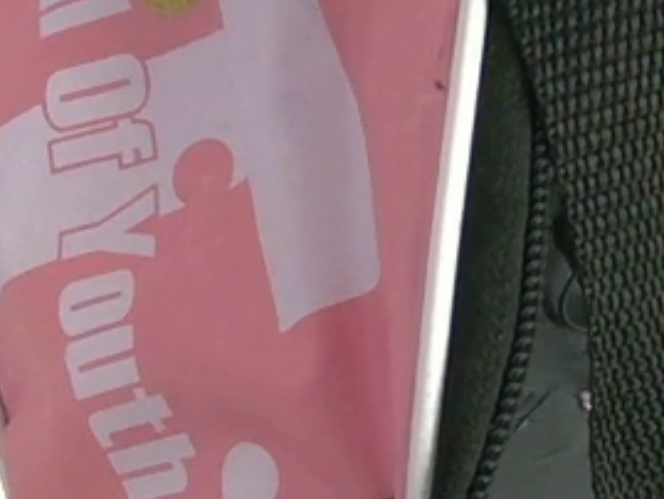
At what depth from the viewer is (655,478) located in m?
0.117

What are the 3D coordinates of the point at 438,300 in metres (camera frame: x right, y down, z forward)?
(0.012, 0.006, 0.116)

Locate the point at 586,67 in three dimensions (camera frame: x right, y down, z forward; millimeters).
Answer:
(27, -19, 114)

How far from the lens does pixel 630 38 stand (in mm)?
113

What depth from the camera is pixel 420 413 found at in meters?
0.114

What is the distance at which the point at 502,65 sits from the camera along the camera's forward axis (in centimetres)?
11.6

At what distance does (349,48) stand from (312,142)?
1.7cm

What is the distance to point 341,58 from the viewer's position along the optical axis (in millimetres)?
160

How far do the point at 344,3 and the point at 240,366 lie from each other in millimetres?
60

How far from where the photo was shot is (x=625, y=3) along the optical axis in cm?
11.3

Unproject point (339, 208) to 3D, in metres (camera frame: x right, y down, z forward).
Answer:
(0.002, -0.006, 0.162)

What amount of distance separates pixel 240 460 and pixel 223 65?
0.067 meters

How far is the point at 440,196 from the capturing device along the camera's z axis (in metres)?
0.116

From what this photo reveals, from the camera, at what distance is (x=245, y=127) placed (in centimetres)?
18.3

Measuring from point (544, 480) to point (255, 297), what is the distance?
267mm

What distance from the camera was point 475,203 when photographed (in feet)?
0.380
